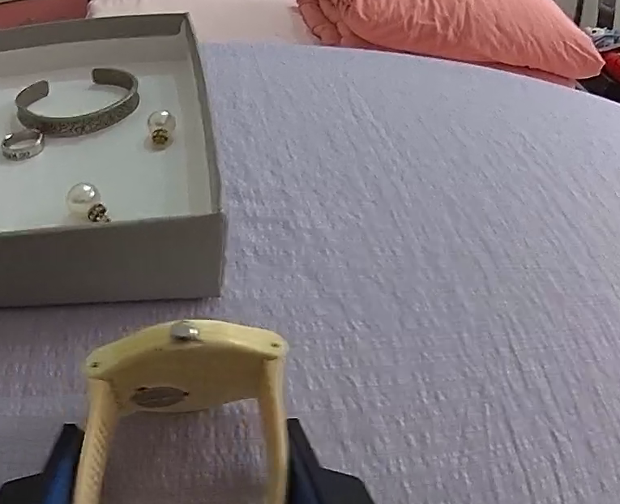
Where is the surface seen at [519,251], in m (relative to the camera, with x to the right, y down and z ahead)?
(0.094, -0.002, 0.210)

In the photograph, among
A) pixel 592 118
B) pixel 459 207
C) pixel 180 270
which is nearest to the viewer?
pixel 180 270

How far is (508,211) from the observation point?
0.759ft

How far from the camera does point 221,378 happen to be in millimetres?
115

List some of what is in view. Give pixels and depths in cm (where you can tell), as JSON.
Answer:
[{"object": "yellow wristwatch", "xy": [183, 421], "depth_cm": 12.7}, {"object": "metal cuff", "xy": [78, 105]}, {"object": "ring", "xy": [23, 145]}, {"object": "lilac cloth", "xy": [466, 267], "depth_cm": 19.5}]

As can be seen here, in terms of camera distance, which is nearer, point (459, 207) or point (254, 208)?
point (254, 208)

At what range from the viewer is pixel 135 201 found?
7.40 inches

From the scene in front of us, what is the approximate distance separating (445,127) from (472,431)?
192 millimetres

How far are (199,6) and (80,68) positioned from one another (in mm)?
1213

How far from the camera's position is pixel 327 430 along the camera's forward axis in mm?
134

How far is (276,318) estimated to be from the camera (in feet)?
0.524

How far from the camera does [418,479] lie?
0.127 meters

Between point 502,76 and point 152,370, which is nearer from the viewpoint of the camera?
point 152,370

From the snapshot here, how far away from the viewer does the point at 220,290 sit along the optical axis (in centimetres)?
15.6

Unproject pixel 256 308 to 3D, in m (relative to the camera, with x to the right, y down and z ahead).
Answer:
(-0.017, 0.018, 0.161)

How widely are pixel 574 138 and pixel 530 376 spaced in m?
0.235

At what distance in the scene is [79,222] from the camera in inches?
6.90

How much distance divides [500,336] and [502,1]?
1.129 meters
